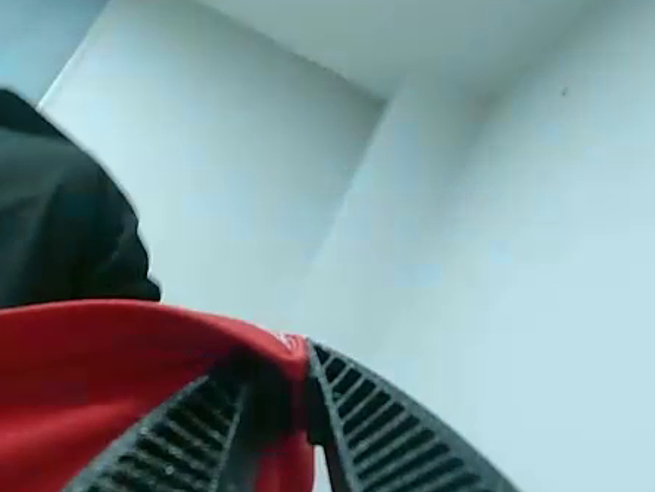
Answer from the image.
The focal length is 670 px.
Measured from the camera, the farther of the point at x=598, y=417 and the point at x=205, y=280 is the point at x=205, y=280.
Measured from the camera, the farther of the point at x=406, y=221 and the point at x=278, y=58 is the point at x=278, y=58.
The distance separating the point at x=598, y=417 and the point at x=205, y=280 is roughly 0.9 m.
In this image, the depth of the point at x=242, y=108 is roughly 1.6 m.
The distance from the camera to the point at x=224, y=93 comes out to 1.6 m.
Between the point at x=53, y=58 and the point at x=406, y=221, the distance is 0.8 m.
